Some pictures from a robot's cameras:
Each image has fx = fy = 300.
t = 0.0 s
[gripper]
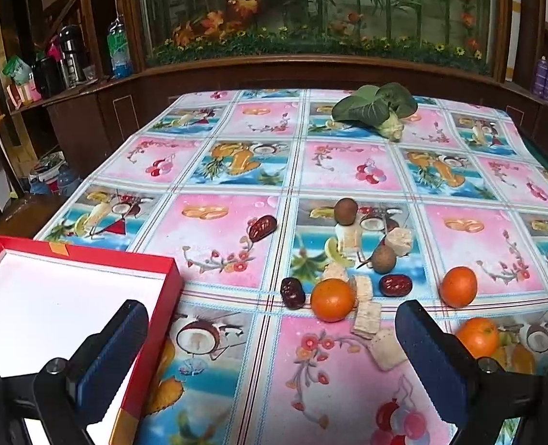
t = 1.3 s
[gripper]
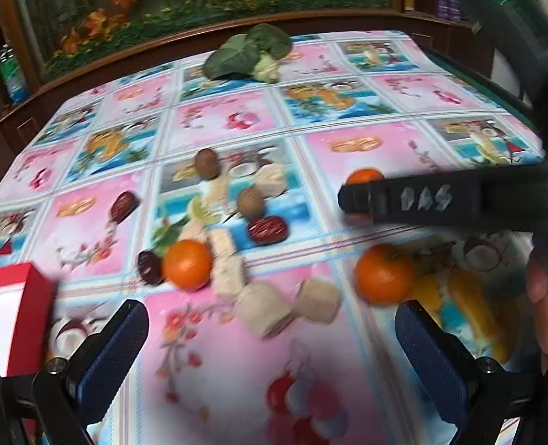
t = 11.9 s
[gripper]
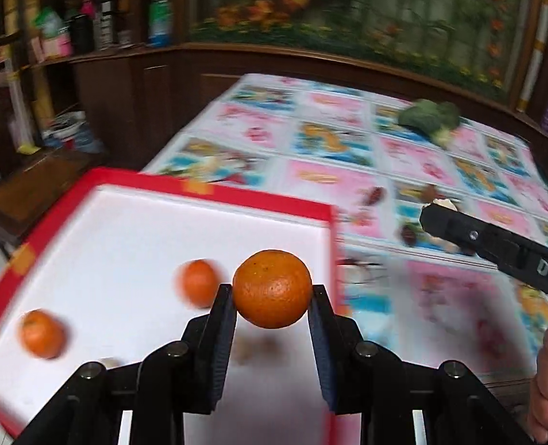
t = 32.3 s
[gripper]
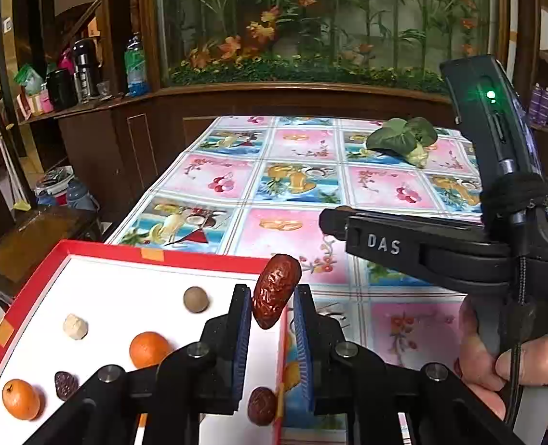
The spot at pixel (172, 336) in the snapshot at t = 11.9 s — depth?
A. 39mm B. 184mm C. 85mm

B

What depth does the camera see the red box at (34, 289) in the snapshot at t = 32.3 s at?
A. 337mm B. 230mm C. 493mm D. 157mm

B

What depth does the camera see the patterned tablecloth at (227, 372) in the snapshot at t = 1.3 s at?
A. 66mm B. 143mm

B

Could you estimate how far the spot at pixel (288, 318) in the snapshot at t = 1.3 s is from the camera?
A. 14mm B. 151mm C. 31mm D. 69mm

B

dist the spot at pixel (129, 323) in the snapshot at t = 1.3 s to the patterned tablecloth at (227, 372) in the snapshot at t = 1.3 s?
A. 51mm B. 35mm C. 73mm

C

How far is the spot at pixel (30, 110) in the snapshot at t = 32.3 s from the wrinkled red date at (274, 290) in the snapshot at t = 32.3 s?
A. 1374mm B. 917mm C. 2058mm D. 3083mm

C

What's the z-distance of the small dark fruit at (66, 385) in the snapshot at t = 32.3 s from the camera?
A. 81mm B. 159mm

B

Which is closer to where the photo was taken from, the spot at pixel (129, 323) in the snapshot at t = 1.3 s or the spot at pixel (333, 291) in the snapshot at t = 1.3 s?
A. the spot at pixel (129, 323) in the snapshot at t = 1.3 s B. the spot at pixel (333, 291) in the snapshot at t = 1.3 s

A

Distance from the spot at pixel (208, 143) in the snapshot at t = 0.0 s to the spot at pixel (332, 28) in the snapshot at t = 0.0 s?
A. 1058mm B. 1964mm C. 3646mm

A

